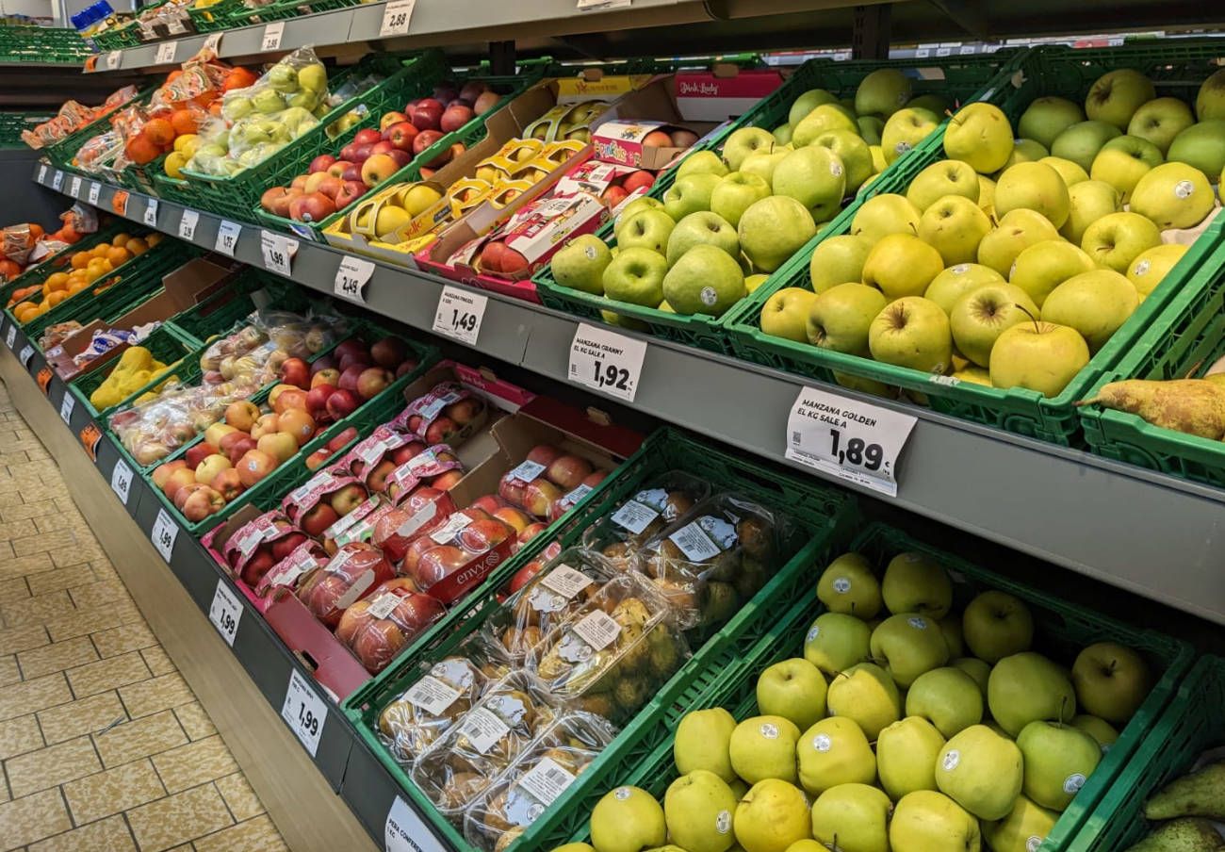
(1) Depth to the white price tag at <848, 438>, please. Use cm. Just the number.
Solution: 112.6
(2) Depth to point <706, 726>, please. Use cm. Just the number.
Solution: 129.1
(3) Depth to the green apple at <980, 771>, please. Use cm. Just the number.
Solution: 112.5
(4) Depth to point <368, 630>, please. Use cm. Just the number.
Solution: 166.2
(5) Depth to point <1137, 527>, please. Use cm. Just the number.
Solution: 95.9
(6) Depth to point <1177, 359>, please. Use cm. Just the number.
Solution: 105.7
